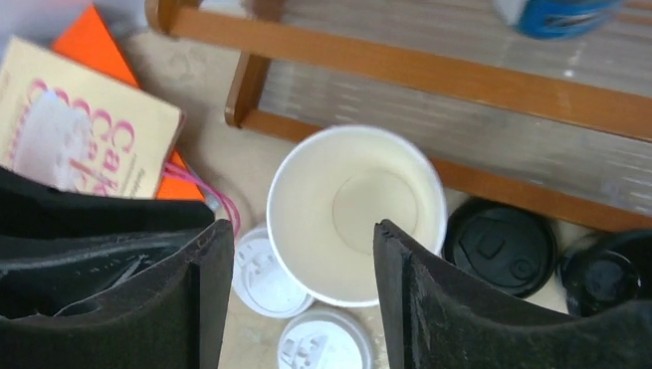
> Need the camera-distance difference: pixel column 4, row 138 minus pixel column 603, row 0. Reply in plain English.
My estimate is 308 millimeters.
> Give me the depth of pixel column 75, row 234. Reply in plain English.
It's about 211 millimeters away.
> Is pixel column 152, row 194 nearer than 300 millimeters to the camera or not?
No
> How far does pixel column 4, row 138 sit from pixel column 152, row 194? Reply in plain English.
Around 227 millimeters.
